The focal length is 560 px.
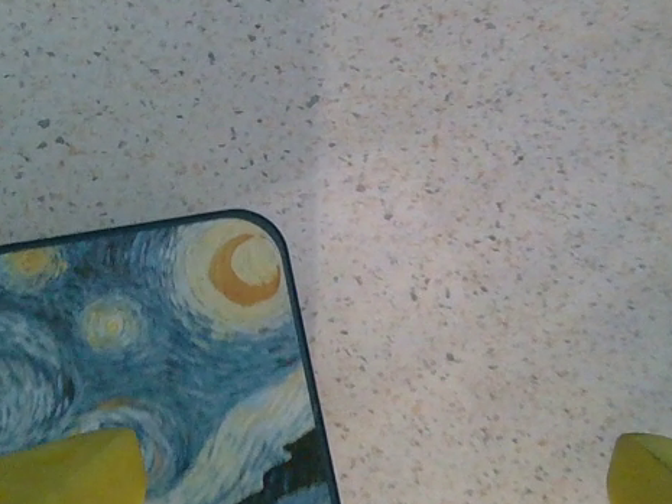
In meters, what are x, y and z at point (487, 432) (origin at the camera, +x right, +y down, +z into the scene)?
(0.067, 0.079, 0.243)

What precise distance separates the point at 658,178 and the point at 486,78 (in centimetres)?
10.6

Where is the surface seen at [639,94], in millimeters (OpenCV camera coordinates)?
(162, -84, 290)

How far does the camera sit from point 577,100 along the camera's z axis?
0.281 m

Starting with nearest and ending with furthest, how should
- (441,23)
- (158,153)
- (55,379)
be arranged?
(55,379) → (158,153) → (441,23)

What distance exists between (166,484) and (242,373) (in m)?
0.033

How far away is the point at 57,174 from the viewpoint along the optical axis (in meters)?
0.225

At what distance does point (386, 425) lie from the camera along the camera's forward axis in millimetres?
235

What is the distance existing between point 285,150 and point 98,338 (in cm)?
12.4

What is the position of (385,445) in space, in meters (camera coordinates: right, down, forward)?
(0.021, 0.081, 0.233)

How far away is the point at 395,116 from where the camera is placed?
25.9cm

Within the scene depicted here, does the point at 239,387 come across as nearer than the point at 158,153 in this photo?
Yes

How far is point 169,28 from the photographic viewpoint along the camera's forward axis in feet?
0.800

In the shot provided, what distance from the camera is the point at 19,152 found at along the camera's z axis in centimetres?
22.4

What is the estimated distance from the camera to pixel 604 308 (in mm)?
265

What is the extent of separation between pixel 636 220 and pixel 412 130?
0.411ft

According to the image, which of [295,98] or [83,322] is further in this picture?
[295,98]

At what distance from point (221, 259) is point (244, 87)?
0.379 ft

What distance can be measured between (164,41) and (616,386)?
0.258 metres

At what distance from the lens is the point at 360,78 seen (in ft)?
0.847

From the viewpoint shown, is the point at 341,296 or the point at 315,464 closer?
the point at 315,464

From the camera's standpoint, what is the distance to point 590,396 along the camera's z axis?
256 millimetres

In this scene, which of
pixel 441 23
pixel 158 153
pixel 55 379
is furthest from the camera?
pixel 441 23
